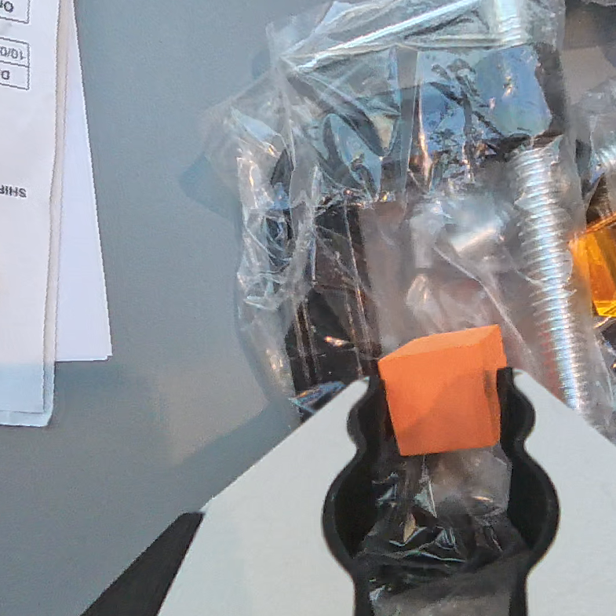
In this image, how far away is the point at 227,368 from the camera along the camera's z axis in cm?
18.6

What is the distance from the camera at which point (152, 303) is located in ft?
0.62

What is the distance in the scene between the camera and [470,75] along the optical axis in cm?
15.8

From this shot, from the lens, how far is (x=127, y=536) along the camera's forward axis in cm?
18.3

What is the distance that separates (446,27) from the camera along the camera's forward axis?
0.549ft
